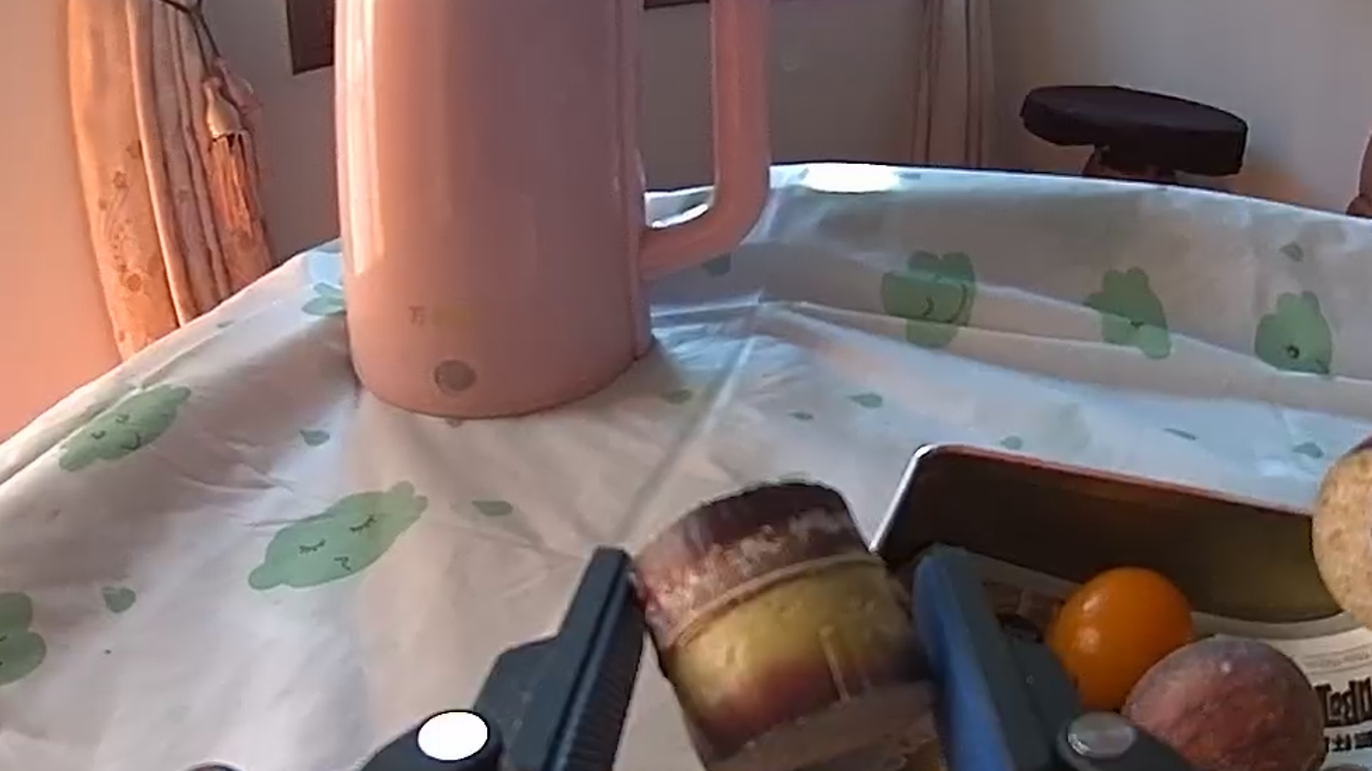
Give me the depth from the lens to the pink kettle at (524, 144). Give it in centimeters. 30.9cm
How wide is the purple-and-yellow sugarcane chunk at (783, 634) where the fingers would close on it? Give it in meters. 0.030m
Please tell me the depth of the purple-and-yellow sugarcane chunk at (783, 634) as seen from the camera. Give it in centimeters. 9.3cm
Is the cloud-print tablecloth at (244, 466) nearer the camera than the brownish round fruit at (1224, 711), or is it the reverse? the brownish round fruit
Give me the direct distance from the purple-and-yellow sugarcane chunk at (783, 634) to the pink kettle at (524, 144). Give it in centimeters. 26.2cm
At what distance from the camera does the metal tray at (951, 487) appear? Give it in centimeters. 24.0cm
